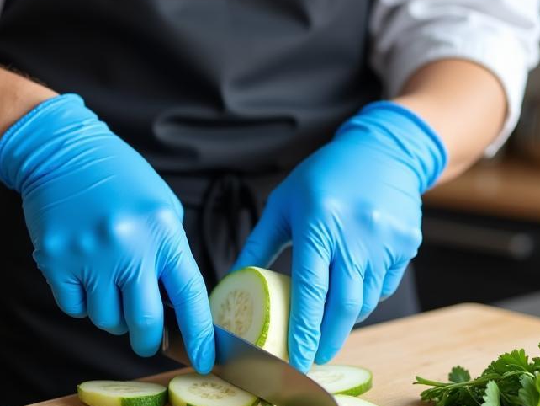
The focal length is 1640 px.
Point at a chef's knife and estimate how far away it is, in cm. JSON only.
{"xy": [261, 374], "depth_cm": 105.8}
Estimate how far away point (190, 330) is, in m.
1.10
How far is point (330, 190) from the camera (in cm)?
116.1
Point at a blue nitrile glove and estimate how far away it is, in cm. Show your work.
Pixel: (104, 228)
Opposite edges: (27, 114), (203, 371)
Size in pixels = √((203 - 27)² + (371 - 114)²) = 311 px
True size ≈ 21.0 cm
Distance from the camera = focal length · true size / size in pixels = 1640 · 21.0 / 311 = 110.7 cm
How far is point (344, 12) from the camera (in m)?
1.40
